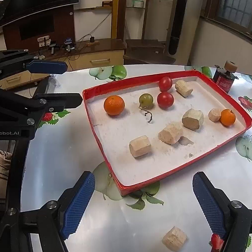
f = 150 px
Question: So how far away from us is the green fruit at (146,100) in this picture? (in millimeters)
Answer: About 281 millimeters from the camera.

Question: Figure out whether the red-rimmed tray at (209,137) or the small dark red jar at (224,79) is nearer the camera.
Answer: The red-rimmed tray is closer.

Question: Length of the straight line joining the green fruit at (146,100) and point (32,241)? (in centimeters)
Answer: The distance is about 29.5 centimeters.

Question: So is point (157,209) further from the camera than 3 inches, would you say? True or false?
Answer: true

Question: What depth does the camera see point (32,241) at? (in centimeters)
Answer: Somewhere near 12.9 centimeters.

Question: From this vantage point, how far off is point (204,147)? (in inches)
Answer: That's 9.1 inches.

